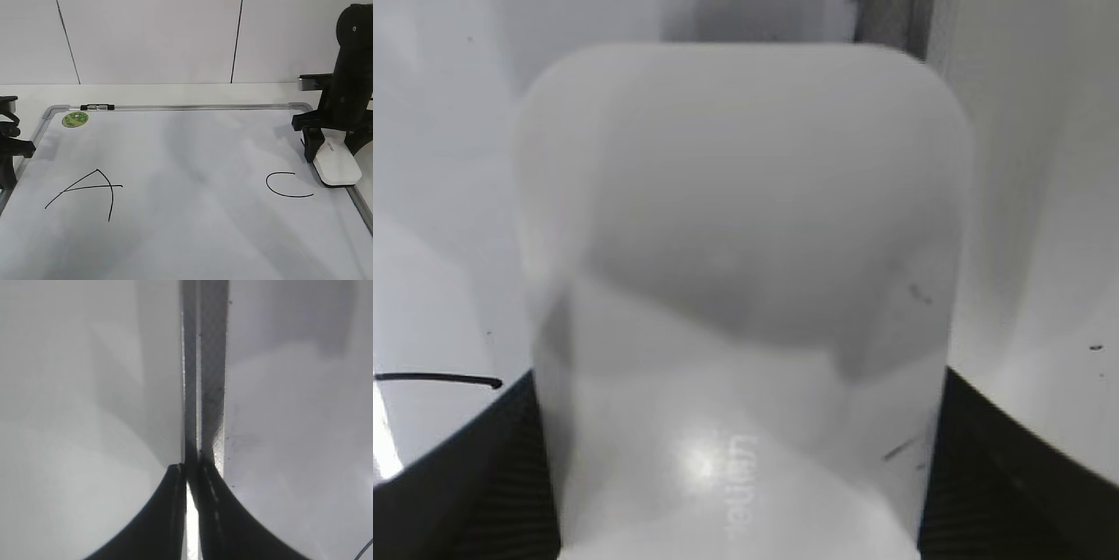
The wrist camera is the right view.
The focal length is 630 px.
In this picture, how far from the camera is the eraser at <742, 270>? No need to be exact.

Maybe 8cm.

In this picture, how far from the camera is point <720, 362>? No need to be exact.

Maybe 9cm.

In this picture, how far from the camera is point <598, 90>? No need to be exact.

Maybe 8cm.

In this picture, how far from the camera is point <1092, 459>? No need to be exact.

Maybe 19cm.

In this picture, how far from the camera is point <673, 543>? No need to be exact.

Maybe 10cm.

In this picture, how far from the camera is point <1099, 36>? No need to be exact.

Maybe 13cm.

